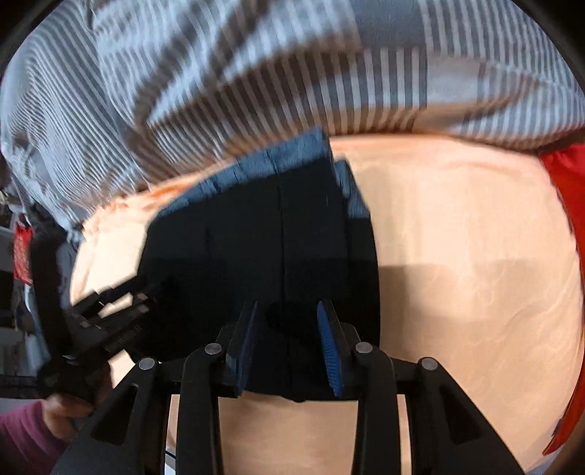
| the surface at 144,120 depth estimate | 19.5cm |
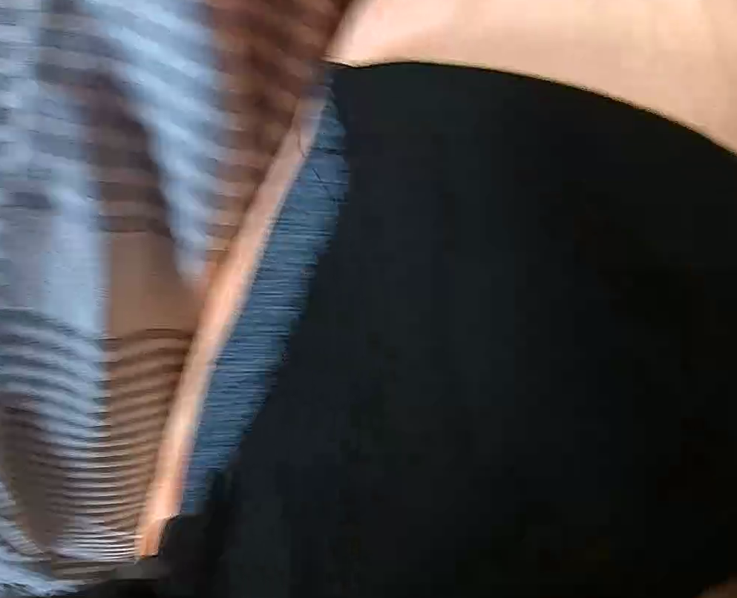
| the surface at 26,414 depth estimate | 20.3cm |
